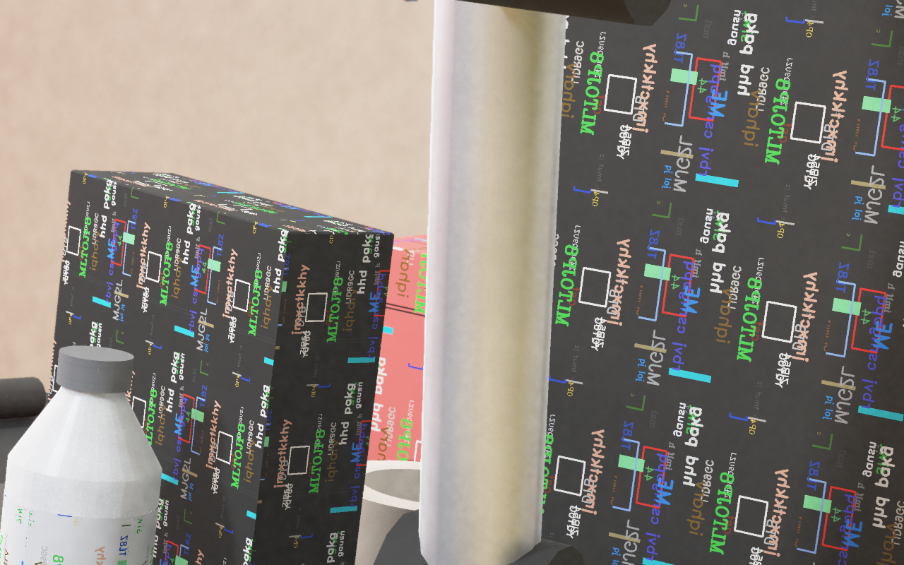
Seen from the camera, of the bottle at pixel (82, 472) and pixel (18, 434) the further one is pixel (18, 434).
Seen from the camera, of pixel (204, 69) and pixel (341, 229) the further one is pixel (204, 69).
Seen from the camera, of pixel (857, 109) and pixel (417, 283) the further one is pixel (417, 283).
